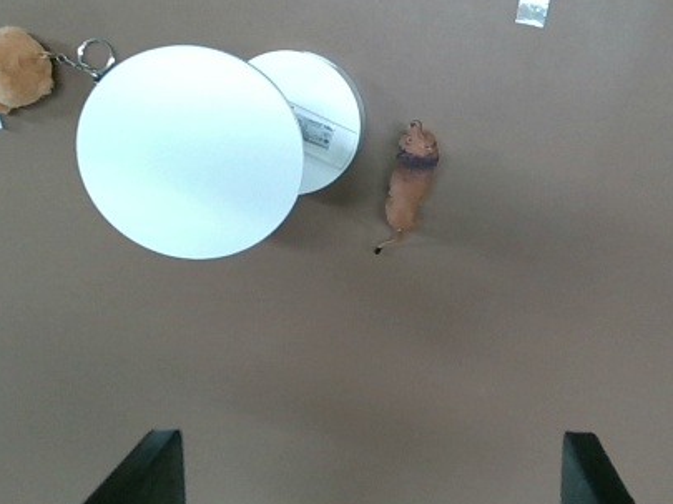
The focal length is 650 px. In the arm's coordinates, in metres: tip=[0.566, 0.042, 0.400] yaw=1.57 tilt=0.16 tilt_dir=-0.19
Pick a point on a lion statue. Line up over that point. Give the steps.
Lion statue: pixel (411, 177)
Going straight down, the gripper lands at: (415, 172)
Gap right in the image ~ -0.004 m
Gap up in the image ~ -0.004 m
Image right, in the arm's axes = (cos(yaw), sin(yaw)) = (cos(1.57), sin(1.57)) = (0.001, 1.000)
Image up, in the arm's axes = (-sin(yaw), cos(yaw)) = (-1.000, 0.001)
Move = gap right * image right + gap up * image up = -0.004 * (0.001, 1.000) + (-0.004) * (-1.000, 0.001) = (0.004, -0.004) m
New position = tip + move = (0.566, 0.042) + (0.004, -0.004) = (0.570, 0.038) m
Length of the move = sqrt(0.004**2 + (-0.004)**2) = 0.006 m
Already lined up (within 0.02 m)? 0.006 < 0.02, so yes
